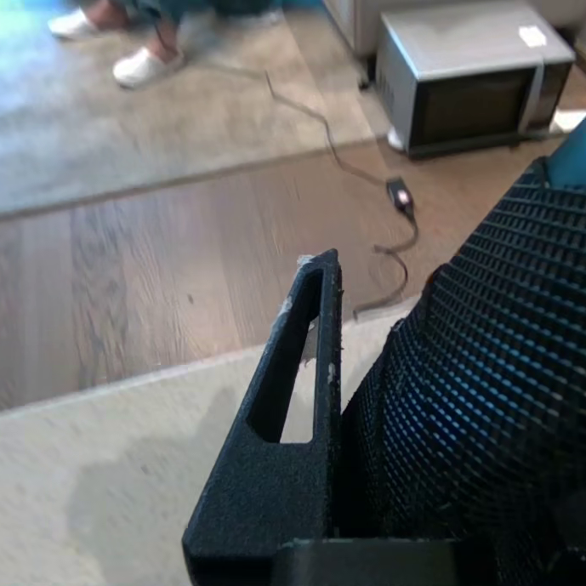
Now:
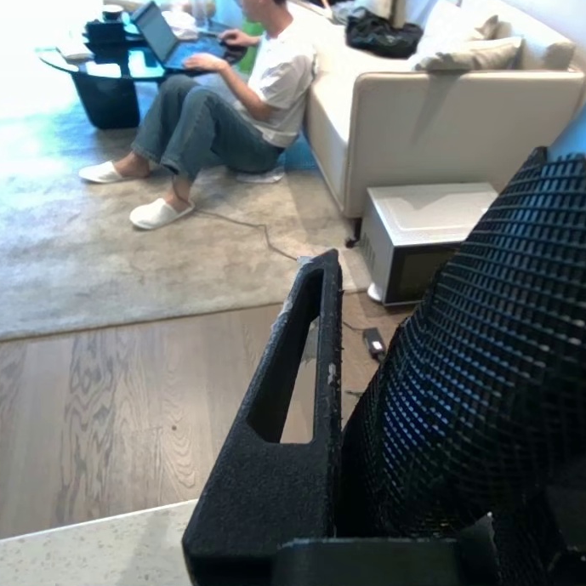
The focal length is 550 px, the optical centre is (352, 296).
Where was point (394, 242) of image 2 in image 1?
[416, 76]
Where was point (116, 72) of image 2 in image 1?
out of view
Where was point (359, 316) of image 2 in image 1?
[380, 166]
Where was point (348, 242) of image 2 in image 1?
[361, 85]
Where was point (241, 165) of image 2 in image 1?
[232, 3]
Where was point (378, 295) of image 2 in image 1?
[401, 142]
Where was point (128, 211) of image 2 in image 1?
[111, 67]
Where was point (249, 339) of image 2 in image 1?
[261, 200]
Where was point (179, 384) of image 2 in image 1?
[191, 253]
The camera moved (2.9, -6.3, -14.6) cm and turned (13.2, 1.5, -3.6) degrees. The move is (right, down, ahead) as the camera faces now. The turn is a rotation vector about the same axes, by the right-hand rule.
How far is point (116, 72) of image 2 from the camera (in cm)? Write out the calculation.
In image 1: out of view, so can't triangulate
Depth ≈ 221.6 cm
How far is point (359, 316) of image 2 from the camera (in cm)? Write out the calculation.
In image 1: (380, 166)
Lens distortion: small
With the camera's turn undone = (380, 166) rotated by (-13.2, -1.5, 3.6) degrees = (369, 297)
Disparity in y = 297 − 316 = -19 px
Pixels from centre = 297 − 296 = 1 px
Depth = (focal length × move down − pixels from centre × move ahead) / disparity = (550 × (-6.3) − 1 × (-14.6)) / (-19) = (-3465 − (-14.6)) / (-19) = -3450.4 / (-19) = 181.6 cm
